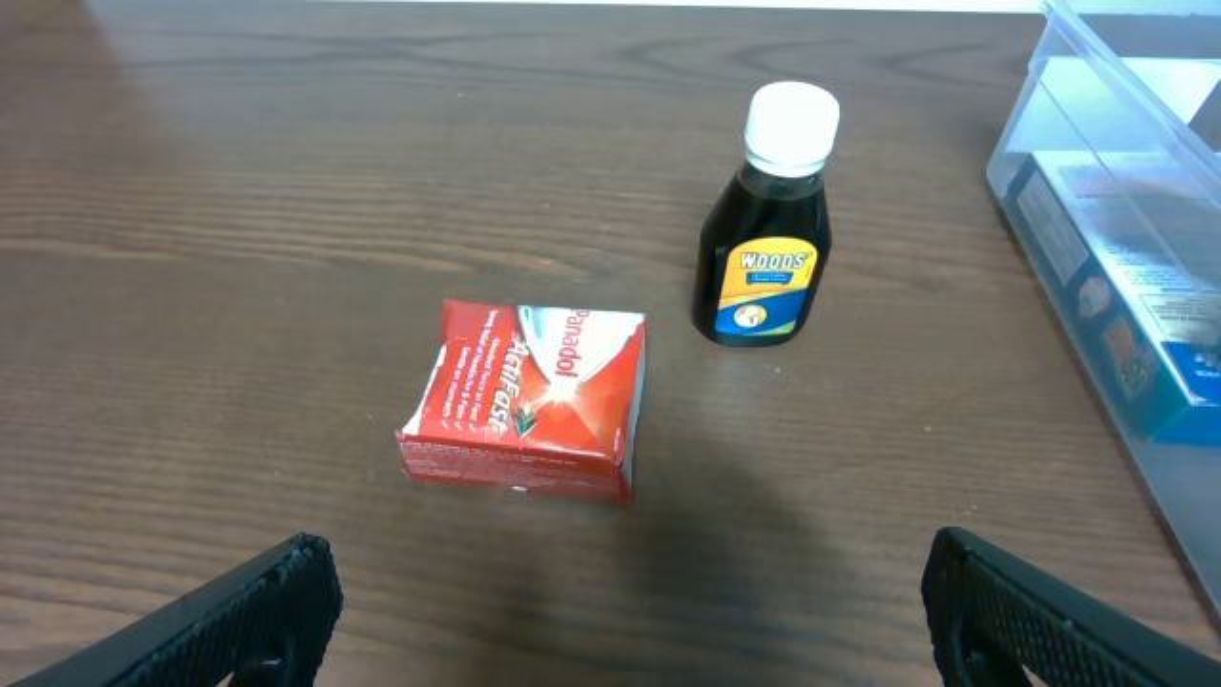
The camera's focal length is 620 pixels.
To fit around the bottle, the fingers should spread 43 mm.
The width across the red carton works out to 77 mm.
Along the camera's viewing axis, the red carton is 219 mm out.
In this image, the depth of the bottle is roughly 234 mm.
